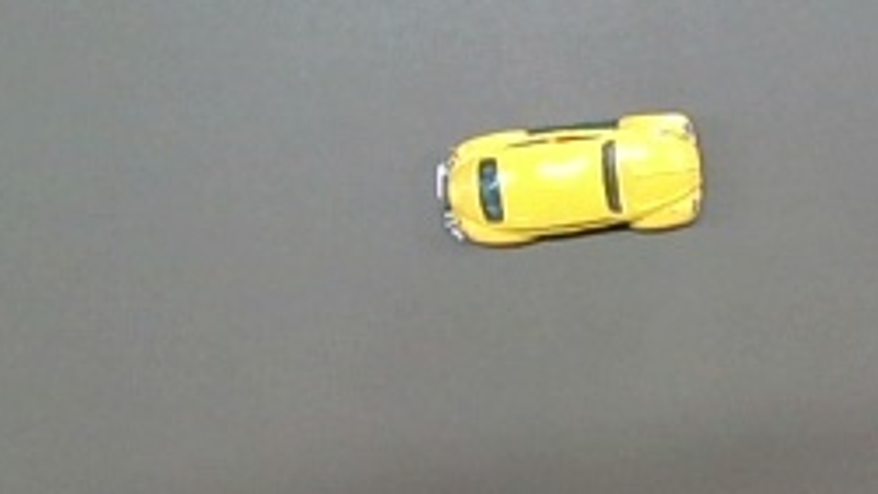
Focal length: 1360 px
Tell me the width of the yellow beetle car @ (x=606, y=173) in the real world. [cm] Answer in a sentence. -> The physical width of the yellow beetle car @ (x=606, y=173) comes out to 4.3 centimeters.
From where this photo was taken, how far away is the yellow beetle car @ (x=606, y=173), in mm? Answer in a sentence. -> The distance from the camera to the yellow beetle car @ (x=606, y=173) is 556 millimeters.
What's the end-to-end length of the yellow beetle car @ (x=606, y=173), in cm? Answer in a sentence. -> The true length of the yellow beetle car @ (x=606, y=173), not its pixel size, is 11.1 centimeters.
